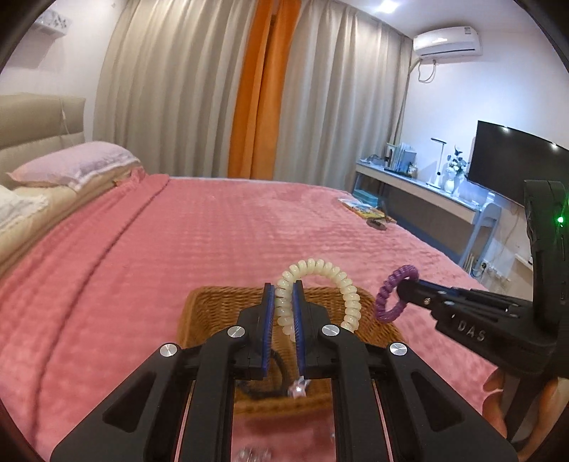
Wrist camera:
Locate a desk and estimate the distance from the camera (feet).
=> x=420, y=192, 4 feet
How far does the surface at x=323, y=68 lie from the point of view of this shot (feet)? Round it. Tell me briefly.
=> The camera is separated from the surface at x=323, y=68 by 5 feet.
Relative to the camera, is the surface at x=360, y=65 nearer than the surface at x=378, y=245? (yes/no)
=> no
